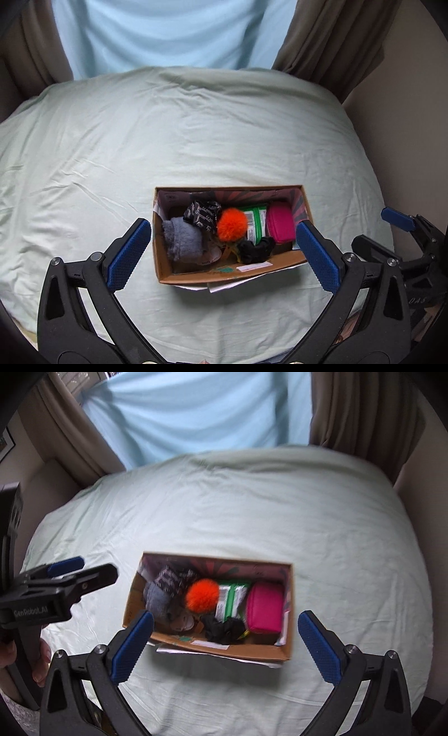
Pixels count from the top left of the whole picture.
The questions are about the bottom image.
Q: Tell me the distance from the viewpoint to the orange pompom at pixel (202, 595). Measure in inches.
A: 12.4 in
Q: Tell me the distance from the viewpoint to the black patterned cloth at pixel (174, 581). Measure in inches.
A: 12.2 in
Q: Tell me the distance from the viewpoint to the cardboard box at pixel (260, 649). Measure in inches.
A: 10.8 in
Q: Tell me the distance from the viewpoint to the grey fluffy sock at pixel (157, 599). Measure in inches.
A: 12.6 in
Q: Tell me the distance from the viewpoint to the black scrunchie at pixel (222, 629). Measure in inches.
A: 11.3 in
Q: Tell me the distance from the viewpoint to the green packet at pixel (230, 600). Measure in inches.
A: 12.6 in
